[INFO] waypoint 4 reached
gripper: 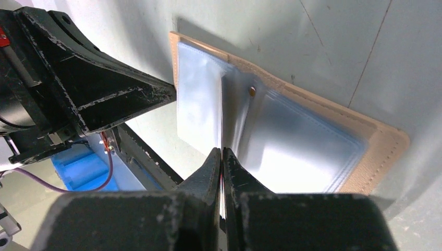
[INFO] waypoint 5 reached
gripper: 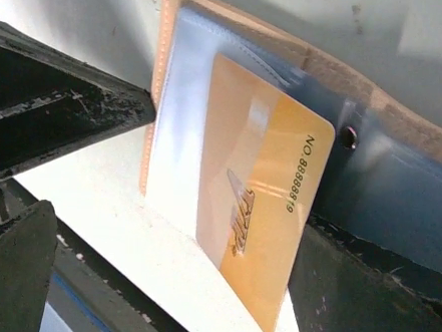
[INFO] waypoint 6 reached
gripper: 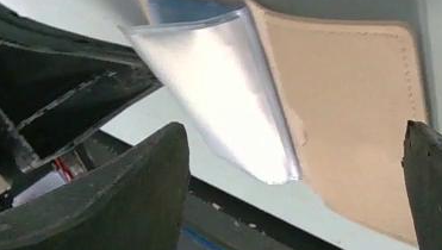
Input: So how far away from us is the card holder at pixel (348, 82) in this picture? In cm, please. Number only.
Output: 18.6
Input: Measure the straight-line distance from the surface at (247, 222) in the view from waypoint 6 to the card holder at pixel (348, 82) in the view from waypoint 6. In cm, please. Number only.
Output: 18.3
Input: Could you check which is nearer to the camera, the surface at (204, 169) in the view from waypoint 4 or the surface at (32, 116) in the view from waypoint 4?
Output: surface at (204, 169) in the view from waypoint 4
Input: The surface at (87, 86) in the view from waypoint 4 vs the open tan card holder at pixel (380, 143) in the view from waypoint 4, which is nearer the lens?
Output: open tan card holder at pixel (380, 143) in the view from waypoint 4
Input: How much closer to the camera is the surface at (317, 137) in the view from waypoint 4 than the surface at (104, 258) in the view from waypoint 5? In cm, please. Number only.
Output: 16.6
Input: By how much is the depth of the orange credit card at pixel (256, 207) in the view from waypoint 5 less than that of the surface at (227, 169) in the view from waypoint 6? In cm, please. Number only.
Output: 17.7
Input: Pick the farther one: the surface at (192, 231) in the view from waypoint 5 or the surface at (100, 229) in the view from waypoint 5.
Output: surface at (100, 229) in the view from waypoint 5
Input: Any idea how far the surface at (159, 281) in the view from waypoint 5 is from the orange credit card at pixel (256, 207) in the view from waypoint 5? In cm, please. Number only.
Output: 12.1
